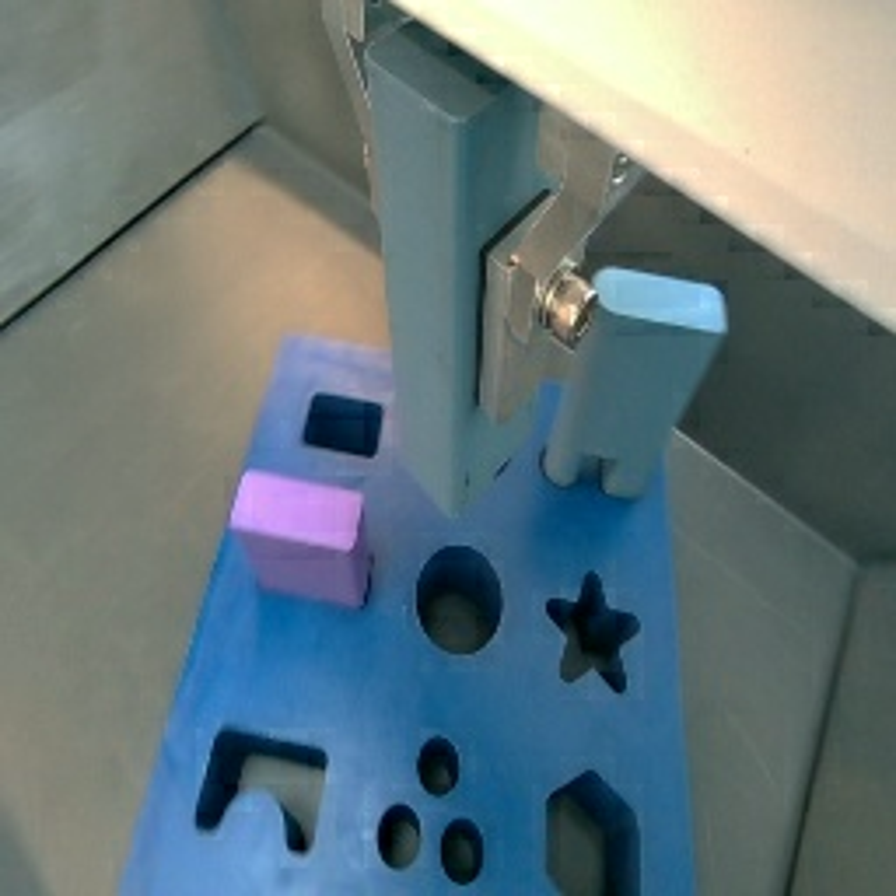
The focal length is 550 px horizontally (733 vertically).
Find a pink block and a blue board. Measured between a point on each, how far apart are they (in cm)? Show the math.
Pink block: at (302, 537), depth ≈ 22.1 cm
Blue board: at (334, 701), depth ≈ 24.3 cm
Offset in the image plane ≈ 5.9 cm
Depth offset = 24.3 − 22.1 = 2.2 cm
Straight-line distance = √(offset in the image plane² + depth offset²) = √(5.9² + 2.2²) = 6.3 cm
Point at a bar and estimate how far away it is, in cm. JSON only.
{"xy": [439, 281], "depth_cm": 12.4}
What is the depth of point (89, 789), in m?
0.269
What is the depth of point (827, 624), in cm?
32.2
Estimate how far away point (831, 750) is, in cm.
28.2
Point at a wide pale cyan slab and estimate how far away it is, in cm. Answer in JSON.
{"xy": [642, 369], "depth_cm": 23.0}
